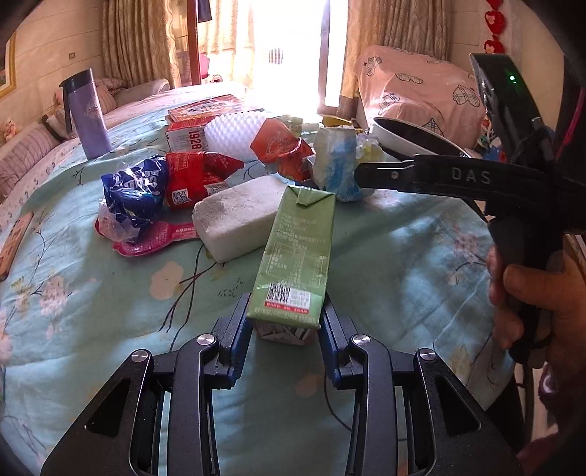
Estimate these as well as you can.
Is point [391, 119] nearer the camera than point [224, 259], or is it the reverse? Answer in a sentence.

For point [391, 119] versus point [224, 259], closer to the camera is point [224, 259].

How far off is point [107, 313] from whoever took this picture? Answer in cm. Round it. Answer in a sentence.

The depth of point [107, 313] is 13 cm.

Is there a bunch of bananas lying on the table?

No

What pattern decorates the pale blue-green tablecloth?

Flowers on dark, thin stems

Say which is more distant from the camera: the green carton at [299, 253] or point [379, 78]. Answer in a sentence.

In terms of distance to the camera, between the green carton at [299, 253] and point [379, 78] the larger belongs to point [379, 78].

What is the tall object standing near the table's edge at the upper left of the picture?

It is a purple-grey tumbler or flask with a dark top.

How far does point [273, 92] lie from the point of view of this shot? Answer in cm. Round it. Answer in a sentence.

The camera sees point [273, 92] at a depth of 280 cm.

